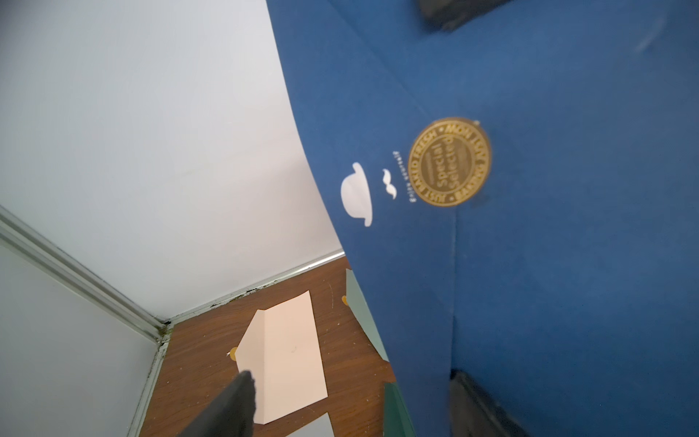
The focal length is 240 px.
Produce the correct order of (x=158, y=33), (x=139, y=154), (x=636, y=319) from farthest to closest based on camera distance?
1. (x=139, y=154)
2. (x=158, y=33)
3. (x=636, y=319)

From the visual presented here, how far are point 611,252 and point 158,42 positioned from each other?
0.50m

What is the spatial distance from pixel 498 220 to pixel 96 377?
2.322ft

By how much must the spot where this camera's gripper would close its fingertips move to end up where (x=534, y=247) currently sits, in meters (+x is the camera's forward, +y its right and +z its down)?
(-0.026, 0.052, -0.047)

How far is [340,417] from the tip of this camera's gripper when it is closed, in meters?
0.34

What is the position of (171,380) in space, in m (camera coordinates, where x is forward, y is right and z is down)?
(0.486, -0.355, 0.267)

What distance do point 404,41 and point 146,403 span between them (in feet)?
2.22

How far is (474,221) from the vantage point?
75 millimetres

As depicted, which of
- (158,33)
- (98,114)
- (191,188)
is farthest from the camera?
(191,188)

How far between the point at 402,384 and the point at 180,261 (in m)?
0.59

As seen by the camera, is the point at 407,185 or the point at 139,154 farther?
the point at 139,154

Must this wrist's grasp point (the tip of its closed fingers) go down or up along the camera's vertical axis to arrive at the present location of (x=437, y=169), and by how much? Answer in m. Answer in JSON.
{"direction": "up", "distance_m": 0.070}

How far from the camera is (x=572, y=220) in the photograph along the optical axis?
0.06 metres

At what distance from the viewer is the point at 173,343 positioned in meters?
0.55

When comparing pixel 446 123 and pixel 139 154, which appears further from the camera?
pixel 139 154

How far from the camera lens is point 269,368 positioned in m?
0.45

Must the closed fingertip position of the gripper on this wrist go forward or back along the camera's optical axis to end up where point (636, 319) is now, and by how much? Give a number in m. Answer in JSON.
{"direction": "back", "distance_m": 0.033}

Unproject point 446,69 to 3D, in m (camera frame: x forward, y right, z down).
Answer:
(0.072, 0.029, -0.046)

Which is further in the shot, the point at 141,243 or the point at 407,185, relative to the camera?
the point at 141,243

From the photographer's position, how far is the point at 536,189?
6.6cm

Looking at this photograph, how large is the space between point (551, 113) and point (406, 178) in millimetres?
40

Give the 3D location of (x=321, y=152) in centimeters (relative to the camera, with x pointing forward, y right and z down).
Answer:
(10.3, -1.2, -3.3)

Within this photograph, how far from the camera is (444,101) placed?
7.4cm

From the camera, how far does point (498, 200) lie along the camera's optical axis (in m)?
0.07

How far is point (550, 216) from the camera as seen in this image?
0.07 m

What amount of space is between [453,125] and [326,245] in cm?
54.8

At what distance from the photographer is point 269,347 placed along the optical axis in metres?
0.48
